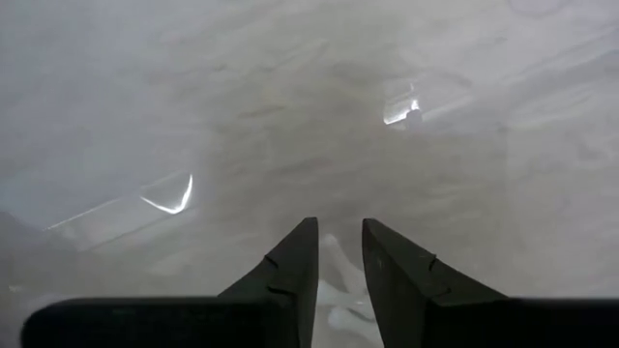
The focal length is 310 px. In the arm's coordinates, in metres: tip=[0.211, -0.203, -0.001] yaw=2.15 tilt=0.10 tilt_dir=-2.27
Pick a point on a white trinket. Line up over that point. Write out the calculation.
White trinket: pixel (350, 280)
Where the gripper would land: (340, 224)
Error right in the image ≈ 0.005 m
Error up in the image ≈ -0.022 m
Image right, in the arm's axes = (cos(yaw), sin(yaw)) = (cos(2.15), sin(2.15)) = (-0.547, 0.837)
Image up, in the arm's axes = (-sin(yaw), cos(yaw)) = (-0.837, -0.547)
Move = error right × image right + error up × image up = 0.005 × (-0.547, 0.837) + (-0.022) × (-0.837, -0.547) = (0.016, 0.016) m
Target = tip + move = (0.211, -0.203) + (0.016, 0.016) = (0.227, -0.187) m
Length of the move = √(0.016² + 0.016²) = 0.023 m
Lined up before moving (within 0.02 m)? 0.023 ≥ 0.02, so no
